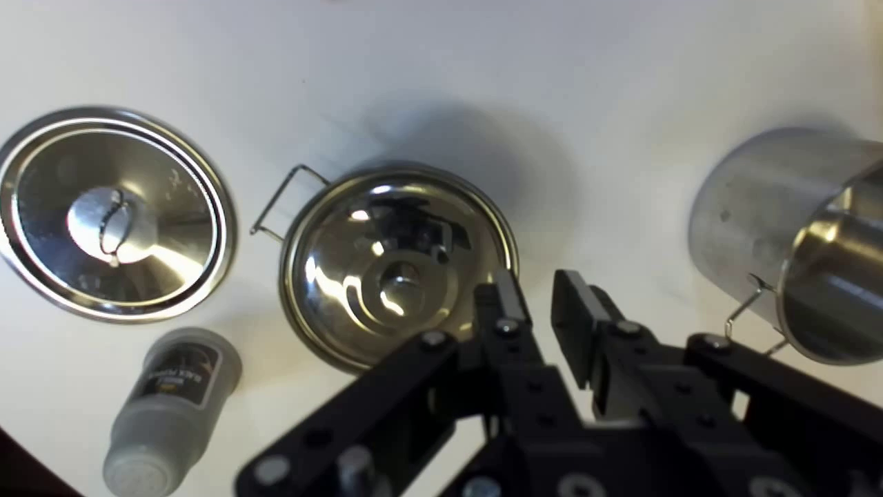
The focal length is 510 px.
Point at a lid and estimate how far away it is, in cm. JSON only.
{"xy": [118, 211], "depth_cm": 21.9}
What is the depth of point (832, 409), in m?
0.100
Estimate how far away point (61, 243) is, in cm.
22.0
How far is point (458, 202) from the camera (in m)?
0.187
